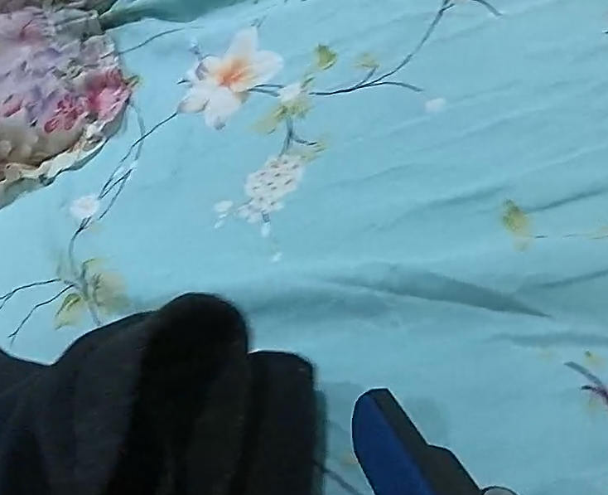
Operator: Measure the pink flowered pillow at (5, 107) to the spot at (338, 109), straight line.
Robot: 0.375 m
